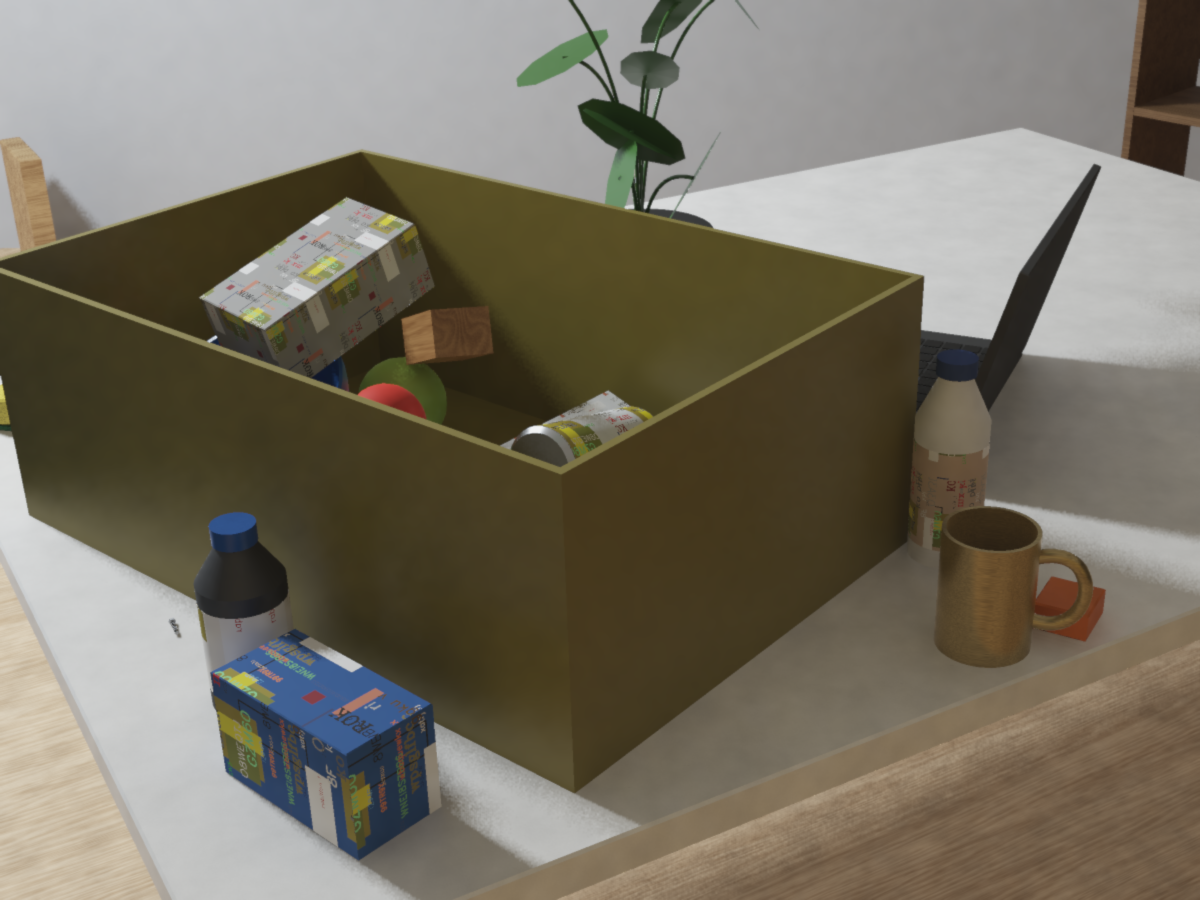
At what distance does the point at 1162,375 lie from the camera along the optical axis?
154.7cm

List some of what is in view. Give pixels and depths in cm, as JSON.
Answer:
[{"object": "bottle", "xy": [947, 453], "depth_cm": 118.9}, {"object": "block", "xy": [1062, 600], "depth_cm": 114.4}]

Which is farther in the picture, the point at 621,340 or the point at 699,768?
the point at 621,340

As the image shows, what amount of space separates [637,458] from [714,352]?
384mm

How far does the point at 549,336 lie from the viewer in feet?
4.731

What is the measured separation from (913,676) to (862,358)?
0.222 m

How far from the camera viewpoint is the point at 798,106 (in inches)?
154.17

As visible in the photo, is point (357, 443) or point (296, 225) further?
point (296, 225)

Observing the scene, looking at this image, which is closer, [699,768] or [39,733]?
[699,768]

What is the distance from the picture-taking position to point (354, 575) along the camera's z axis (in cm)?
106.9

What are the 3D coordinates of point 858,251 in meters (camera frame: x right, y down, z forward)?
(0.302, -0.232, 1.892)

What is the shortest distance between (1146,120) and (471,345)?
152.2 cm

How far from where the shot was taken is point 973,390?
118.4 centimetres

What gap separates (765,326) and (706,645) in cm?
31.2

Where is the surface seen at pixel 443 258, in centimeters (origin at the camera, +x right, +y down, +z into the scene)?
(-14.4, -17.7, 149.7)

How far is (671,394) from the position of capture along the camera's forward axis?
53.96 inches

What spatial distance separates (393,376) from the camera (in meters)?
1.400

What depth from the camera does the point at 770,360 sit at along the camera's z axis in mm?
1041
